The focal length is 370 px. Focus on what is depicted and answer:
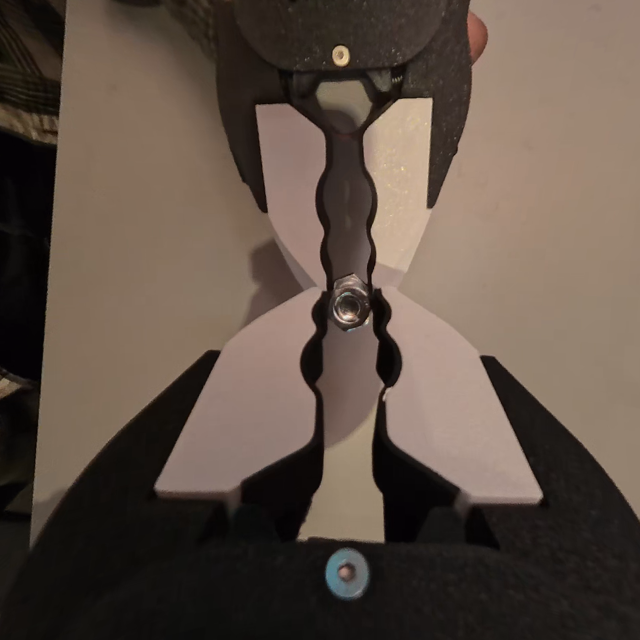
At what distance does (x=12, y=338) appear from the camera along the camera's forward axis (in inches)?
13.11

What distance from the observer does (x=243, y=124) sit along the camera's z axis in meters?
0.146

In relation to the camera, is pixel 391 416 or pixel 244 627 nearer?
pixel 244 627

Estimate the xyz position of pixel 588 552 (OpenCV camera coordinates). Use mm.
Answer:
(41, 35, 52)

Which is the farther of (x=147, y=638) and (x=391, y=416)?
(x=391, y=416)

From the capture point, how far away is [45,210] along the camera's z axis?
32.7 centimetres

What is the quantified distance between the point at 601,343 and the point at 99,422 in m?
0.379

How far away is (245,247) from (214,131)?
3.22 inches

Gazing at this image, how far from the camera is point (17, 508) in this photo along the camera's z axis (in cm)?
36.1

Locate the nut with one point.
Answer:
(336, 319)

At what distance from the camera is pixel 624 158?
0.824 feet

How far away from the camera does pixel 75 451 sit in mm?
286

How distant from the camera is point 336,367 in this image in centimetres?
27.3

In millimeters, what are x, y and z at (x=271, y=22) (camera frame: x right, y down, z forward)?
(-16, -102, 128)

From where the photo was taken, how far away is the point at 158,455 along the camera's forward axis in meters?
0.071

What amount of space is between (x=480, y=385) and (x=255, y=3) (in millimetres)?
142

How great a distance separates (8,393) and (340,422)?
0.285 metres
